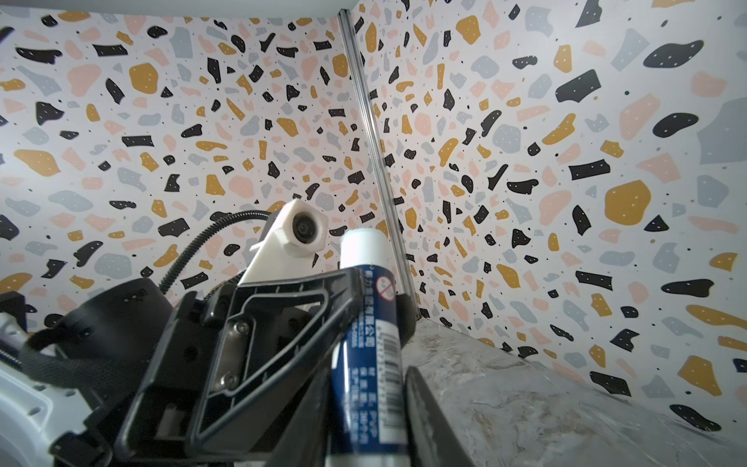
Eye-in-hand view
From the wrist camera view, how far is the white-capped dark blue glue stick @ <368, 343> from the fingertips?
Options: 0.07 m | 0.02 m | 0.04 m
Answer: 0.02 m
